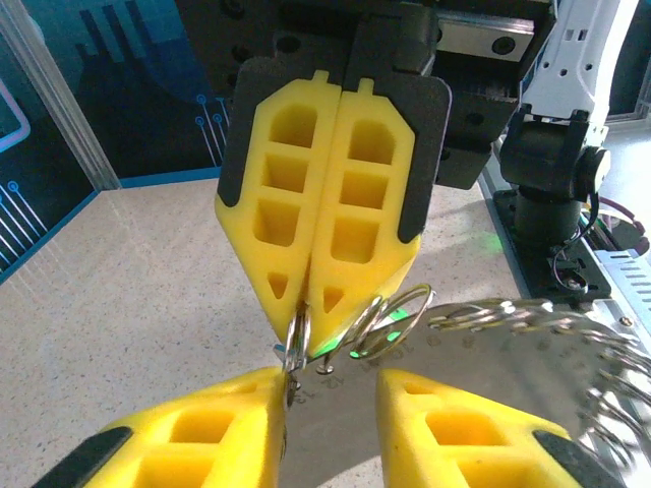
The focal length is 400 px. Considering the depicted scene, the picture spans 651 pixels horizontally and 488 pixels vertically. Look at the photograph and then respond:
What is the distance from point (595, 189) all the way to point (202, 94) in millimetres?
632

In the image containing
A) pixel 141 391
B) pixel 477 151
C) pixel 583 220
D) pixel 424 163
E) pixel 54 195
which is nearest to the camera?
pixel 424 163

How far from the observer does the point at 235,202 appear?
0.094m

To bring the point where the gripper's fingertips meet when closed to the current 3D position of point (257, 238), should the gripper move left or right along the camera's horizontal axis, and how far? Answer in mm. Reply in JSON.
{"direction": "left", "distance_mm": 18}

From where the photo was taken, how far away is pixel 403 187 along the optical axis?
92 millimetres

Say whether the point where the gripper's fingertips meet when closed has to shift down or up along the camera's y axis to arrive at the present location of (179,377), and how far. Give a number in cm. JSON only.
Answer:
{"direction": "down", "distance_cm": 9.8}

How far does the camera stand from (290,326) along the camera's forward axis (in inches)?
3.58

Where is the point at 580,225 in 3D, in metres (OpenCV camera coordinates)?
(0.291, -0.021, 0.448)

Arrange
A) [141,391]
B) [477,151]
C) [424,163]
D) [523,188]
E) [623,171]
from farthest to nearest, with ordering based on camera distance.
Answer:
1. [623,171]
2. [523,188]
3. [141,391]
4. [477,151]
5. [424,163]

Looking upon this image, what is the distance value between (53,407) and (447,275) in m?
0.425

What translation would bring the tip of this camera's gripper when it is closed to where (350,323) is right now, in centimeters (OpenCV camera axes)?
(0.5, -1.5, 0.1)

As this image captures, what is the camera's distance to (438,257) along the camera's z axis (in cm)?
45.9

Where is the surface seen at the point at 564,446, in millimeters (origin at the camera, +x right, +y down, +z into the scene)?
(36, 31, 59)

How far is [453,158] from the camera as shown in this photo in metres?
0.138

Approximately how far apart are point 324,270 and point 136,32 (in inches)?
29.48

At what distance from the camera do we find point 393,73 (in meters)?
0.094

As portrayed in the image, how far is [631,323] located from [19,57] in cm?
94.7

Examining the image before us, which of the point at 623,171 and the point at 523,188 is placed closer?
the point at 523,188

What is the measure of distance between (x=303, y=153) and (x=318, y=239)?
0.068ft

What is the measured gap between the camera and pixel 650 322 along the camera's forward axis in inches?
13.49

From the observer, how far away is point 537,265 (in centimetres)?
40.8

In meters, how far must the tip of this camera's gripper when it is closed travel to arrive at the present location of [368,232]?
0.038

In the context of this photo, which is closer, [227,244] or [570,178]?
[570,178]

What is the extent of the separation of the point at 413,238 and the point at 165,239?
57.4 cm

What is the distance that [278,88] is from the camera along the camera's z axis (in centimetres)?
9.5

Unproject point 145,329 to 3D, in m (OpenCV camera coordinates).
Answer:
(-0.205, 0.099, 0.450)

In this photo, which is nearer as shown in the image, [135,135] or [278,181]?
[278,181]
